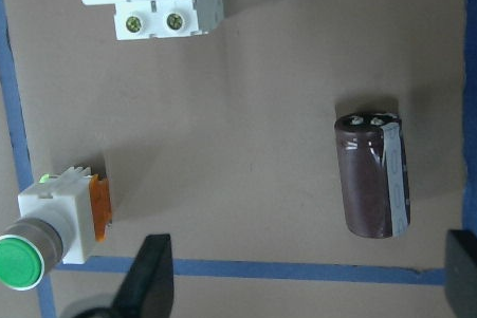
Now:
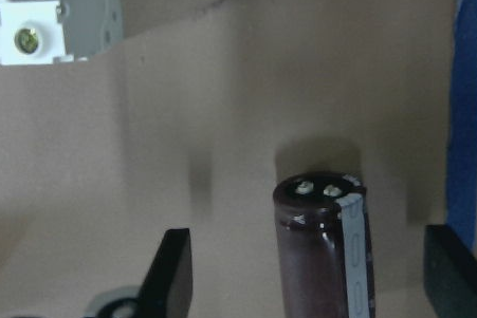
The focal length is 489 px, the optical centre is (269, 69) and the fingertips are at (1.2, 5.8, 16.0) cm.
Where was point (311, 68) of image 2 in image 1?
[360, 35]
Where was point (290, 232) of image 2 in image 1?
[347, 150]
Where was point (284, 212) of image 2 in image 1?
[342, 136]
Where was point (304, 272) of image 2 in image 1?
[358, 176]
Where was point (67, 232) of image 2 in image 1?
[185, 158]
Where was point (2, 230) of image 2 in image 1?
[139, 157]
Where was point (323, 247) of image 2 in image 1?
[371, 159]
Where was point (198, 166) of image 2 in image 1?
[278, 109]
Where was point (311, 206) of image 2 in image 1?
[362, 130]
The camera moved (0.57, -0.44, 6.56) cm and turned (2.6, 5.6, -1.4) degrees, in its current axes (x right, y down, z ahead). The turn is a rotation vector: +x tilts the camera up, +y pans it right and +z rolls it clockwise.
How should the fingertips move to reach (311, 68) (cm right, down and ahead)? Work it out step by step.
Match in image 1: (360, 35)
Lens distortion: small
Without the rotation = (360, 35) rotated by (-2.6, -5.6, 1.4) degrees = (312, 59)
Disparity in y = 59 - 68 = -9 px, too small to triangulate
Depth ~ 16.7 cm
Right of the camera = (x - centre x) * depth / focal length = (311 - 269) * 16.7 / 489 = 1.4 cm
Down from the camera = (y - centre y) * depth / focal length = (68 - 69) * 16.7 / 489 = 0.0 cm
From the fingertips = (right, down, depth) - fingertips = (1.4, 0.0, 16.7) - (1.2, 5.8, 16.0) = (0.2, -5.8, 0.7) cm
Between the fingers? no
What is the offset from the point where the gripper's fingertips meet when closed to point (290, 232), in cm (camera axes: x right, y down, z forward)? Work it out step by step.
Match in image 1: (347, 150)
Lens distortion: small
Without the rotation = (347, 150) rotated by (-2.6, -5.6, 1.4) degrees = (297, 173)
Disparity in y = 173 - 232 = -59 px
Pixels from centre = 173 - 69 = 104 px
Depth = (focal length * move down - pixels from centre * move ahead) / disparity = (489 * (-0.44) - 104 * 6.56) / (-59) = (-215.16 - 682.24) / (-59) = -897.4 / (-59) = 15.2 cm
Right of the camera = (x - centre x) * depth / focal length = (290 - 269) * 15.2 / 489 = 0.7 cm
Down from the camera = (y - centre y) * depth / focal length = (232 - 69) * 15.2 / 489 = 5.1 cm
From the fingertips = (right, down, depth) - fingertips = (0.7, 5.1, 15.2) - (1.2, 5.8, 16.0) = (-0.5, -0.7, -0.8) cm
Between the fingers? yes
